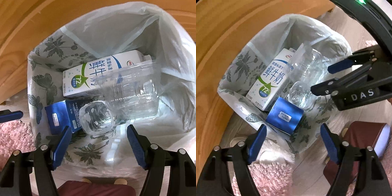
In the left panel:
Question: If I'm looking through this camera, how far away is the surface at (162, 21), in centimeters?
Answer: Around 8.6cm

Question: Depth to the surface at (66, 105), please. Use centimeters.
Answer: Around 18.4cm

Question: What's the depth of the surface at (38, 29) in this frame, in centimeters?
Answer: Around 11.4cm

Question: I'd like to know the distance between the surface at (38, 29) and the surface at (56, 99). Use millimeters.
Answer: Around 166mm

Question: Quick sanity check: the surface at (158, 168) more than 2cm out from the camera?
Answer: Yes

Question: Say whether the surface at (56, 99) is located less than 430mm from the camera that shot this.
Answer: Yes

